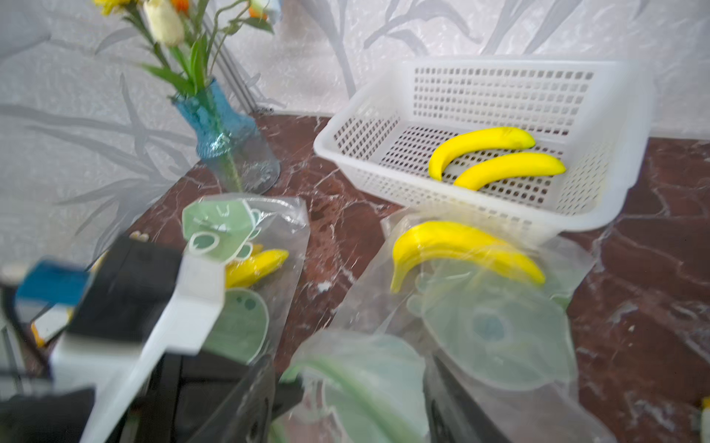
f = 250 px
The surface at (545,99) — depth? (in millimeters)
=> 360 millimeters.
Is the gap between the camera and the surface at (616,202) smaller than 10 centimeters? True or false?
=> False.
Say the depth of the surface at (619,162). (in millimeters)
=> 224 millimeters.
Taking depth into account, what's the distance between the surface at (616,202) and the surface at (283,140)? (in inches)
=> 23.5 inches.
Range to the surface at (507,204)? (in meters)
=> 0.229 meters.
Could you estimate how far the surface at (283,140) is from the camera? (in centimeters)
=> 62.8 centimeters.
